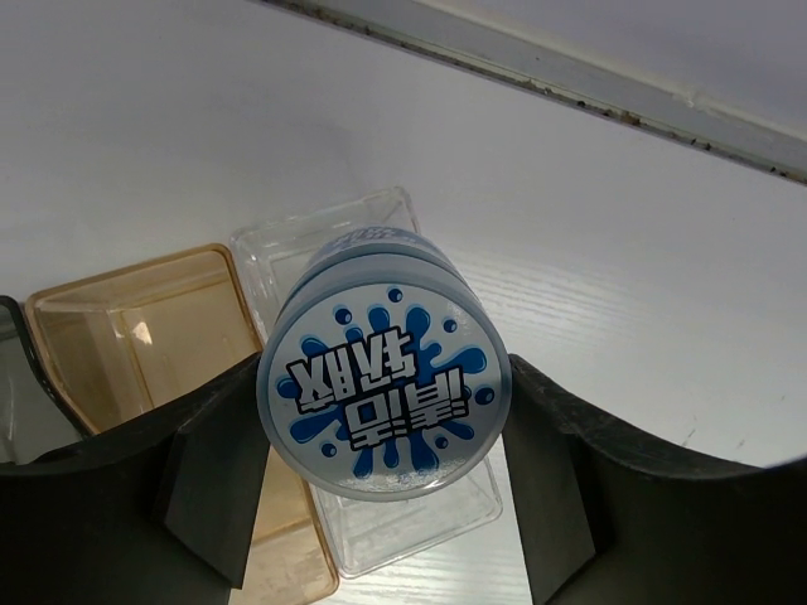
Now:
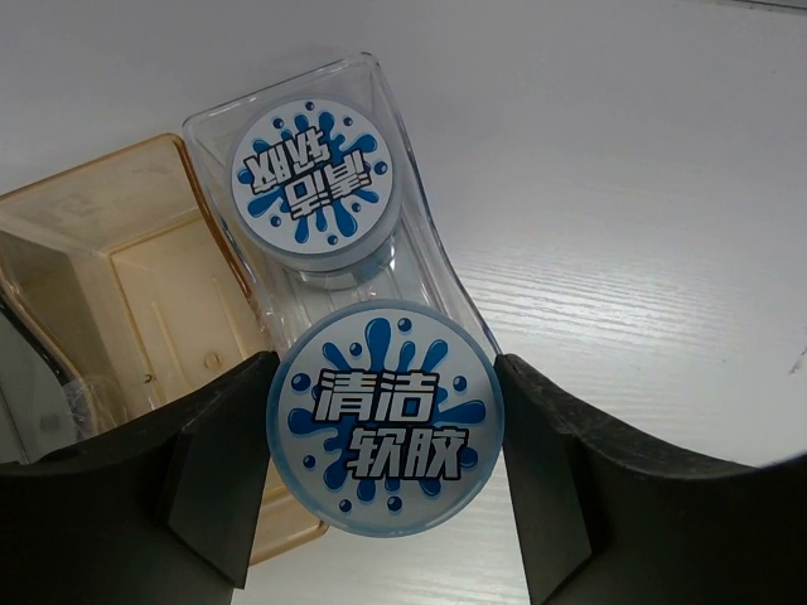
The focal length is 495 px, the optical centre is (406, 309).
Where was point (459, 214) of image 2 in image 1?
hidden
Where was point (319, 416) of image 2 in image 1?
moved
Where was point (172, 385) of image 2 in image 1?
hidden
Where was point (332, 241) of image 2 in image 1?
hidden
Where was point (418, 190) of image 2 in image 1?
hidden
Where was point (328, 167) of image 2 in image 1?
hidden
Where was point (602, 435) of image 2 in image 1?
on the gripper
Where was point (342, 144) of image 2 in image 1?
hidden
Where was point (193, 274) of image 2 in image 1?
[203, 334]
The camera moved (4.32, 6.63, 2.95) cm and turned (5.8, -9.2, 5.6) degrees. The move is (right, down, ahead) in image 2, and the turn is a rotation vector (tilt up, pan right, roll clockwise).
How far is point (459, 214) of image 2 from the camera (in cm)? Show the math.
Same point in image 1: hidden, so can't triangulate
Estimated depth ≈ 25.3 cm
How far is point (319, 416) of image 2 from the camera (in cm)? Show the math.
Same point in image 1: it moved, so can't triangulate
Estimated depth ≈ 11.8 cm
